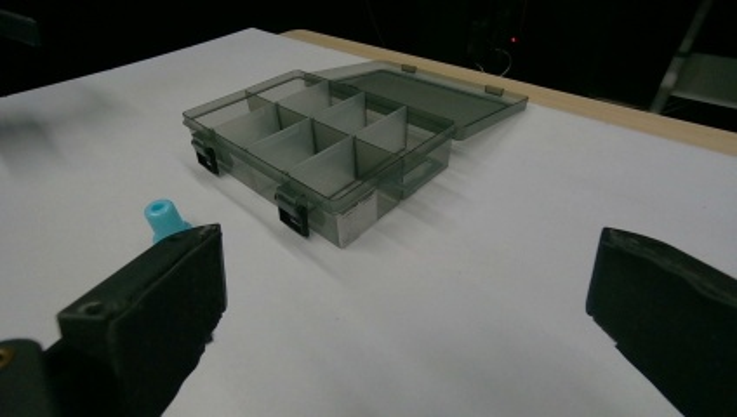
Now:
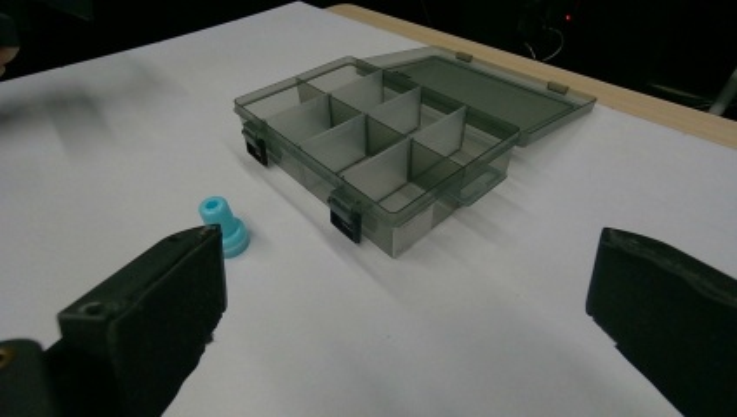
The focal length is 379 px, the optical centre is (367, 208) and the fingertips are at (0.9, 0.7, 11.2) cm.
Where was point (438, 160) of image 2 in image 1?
[385, 159]
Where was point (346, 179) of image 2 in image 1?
[291, 175]
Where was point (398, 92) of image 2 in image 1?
[344, 99]
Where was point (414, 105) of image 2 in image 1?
[359, 109]
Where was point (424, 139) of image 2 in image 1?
[367, 137]
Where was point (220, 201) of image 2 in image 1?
[166, 203]
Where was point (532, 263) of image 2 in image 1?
[474, 243]
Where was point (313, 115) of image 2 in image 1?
[261, 122]
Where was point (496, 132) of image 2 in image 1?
[436, 129]
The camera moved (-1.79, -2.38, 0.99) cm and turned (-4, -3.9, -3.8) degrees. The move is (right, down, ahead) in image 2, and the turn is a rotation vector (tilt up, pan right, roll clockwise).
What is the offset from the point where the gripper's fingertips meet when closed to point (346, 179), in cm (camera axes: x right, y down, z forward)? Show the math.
Same point in image 1: (291, 175)
Lens distortion: small
Without the rotation = (291, 175) rotated by (4, 3.9, 3.8) degrees = (320, 145)
Parallax in y = 145 - 179 = -34 px
Pixels from centre = 145 - 208 = -63 px
Depth = (focal length · move down - pixels from centre · move ahead) / parallax = (379 · (-2.38) - (-63) · 0.99) / (-34) = (-902.02 - (-62.37)) / (-34) = -839.65 / (-34) = 24.7 cm
Right of the camera = (x - centre x) · depth / focal length = (346 - 367) · 24.7 / 379 = -1.4 cm
Down from the camera = (y - centre y) · depth / focal length = (179 - 208) · 24.7 / 379 = -1.9 cm
From the fingertips = (right, down, depth) - fingertips = (-1.4, -1.9, 24.7) - (0.9, 0.7, 11.2) = (-2.3, -2.6, 13.5) cm
Between the fingers? no
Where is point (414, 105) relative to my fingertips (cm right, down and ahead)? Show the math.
Same point in image 1: (359, 109)
Lens distortion: small
Without the rotation = (359, 109) rotated by (4, 3.9, 3.8) degrees = (393, 81)
Parallax in y = 81 - 105 = -24 px
Pixels from centre = 81 - 208 = -127 px
Depth = (focal length · move down - pixels from centre · move ahead) / parallax = (379 · (-2.38) - (-127) · 0.99) / (-24) = (-902.02 - (-125.73)) / (-24) = -776.29 / (-24) = 32.3 cm
Right of the camera = (x - centre x) · depth / focal length = (414 - 367) · 32.3 / 379 = 4.0 cm
Down from the camera = (y - centre y) · depth / focal length = (105 - 208) · 32.3 / 379 = -8.8 cm
From the fingertips = (right, down, depth) - fingertips = (4.0, -8.8, 32.3) - (0.9, 0.7, 11.2) = (3.1, -9.5, 21.1) cm
Between the fingers? no
